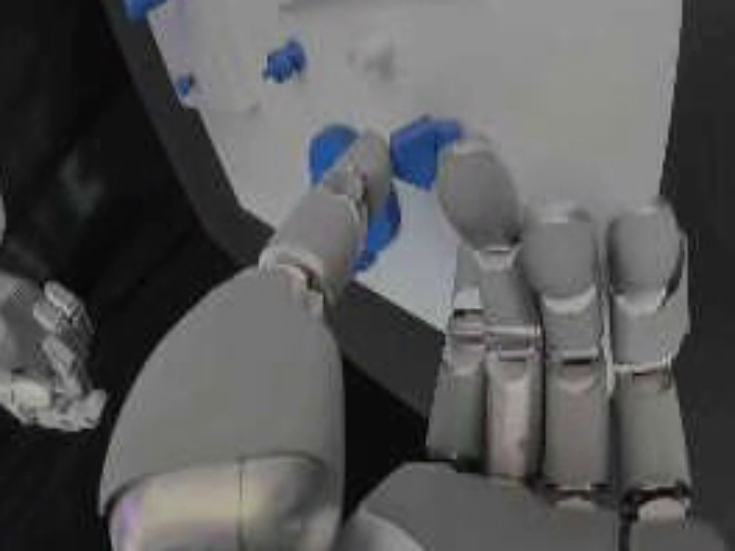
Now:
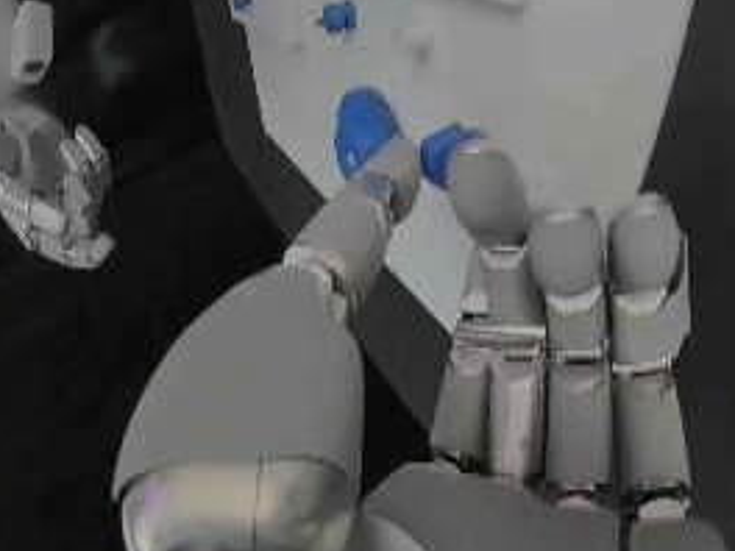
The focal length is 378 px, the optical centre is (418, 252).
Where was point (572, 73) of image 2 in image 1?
[561, 21]
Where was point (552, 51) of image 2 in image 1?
[532, 4]
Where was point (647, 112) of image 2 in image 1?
[658, 35]
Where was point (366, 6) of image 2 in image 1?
[311, 37]
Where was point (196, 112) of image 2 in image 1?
[175, 212]
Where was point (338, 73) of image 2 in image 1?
[299, 122]
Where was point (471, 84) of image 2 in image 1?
[447, 78]
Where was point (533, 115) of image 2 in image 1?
[525, 86]
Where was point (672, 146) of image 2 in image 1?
[692, 64]
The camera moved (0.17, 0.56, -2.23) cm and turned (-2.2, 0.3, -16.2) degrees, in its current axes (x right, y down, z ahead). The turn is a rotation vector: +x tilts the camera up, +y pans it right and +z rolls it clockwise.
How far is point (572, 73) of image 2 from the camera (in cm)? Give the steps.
Same point in image 1: (561, 21)
Lens distortion: too large to triangulate
Depth by eye ≈ 11.6 cm
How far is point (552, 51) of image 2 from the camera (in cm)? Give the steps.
Same point in image 1: (532, 4)
Lens distortion: too large to triangulate
Depth by eye ≈ 11.8 cm
